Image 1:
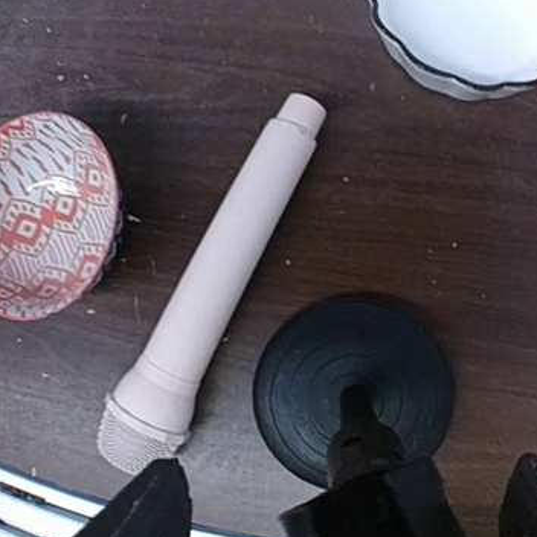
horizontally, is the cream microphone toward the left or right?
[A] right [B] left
B
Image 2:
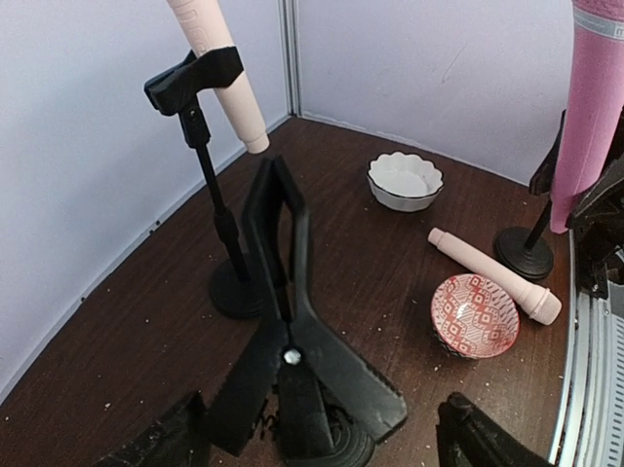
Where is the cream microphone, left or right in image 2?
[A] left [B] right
B
